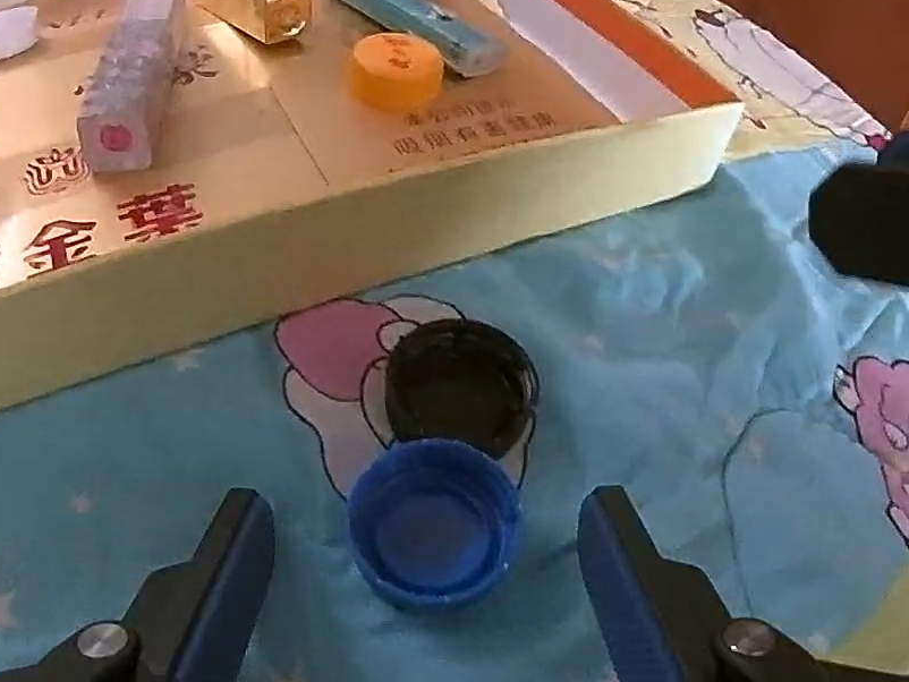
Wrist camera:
The physical width of the yellow cap @ x=396, y=70 comes out to 29 millimeters.
